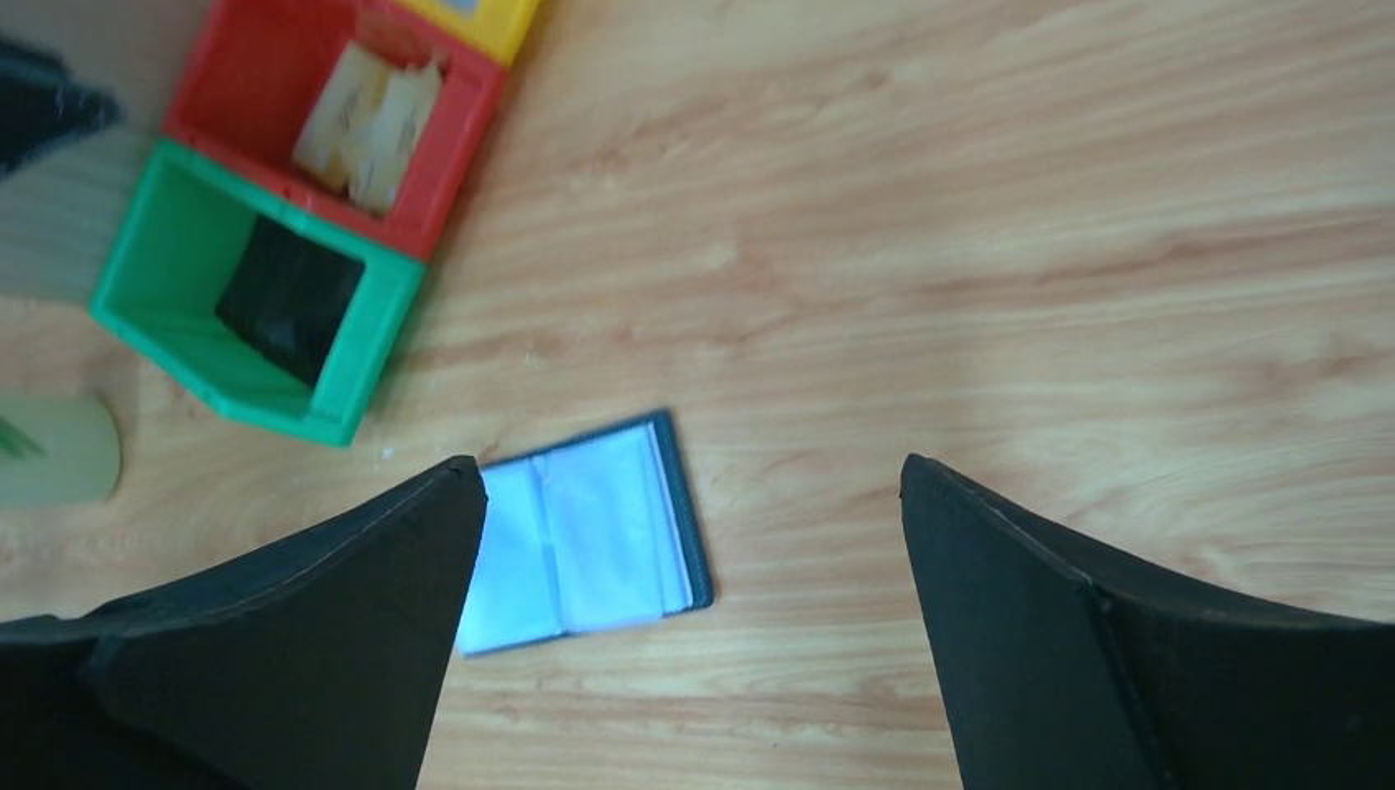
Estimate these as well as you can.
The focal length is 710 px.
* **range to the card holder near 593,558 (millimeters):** 365
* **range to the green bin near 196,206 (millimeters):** 450
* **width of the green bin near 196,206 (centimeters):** 11.7
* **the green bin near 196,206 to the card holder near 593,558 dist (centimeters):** 34.8
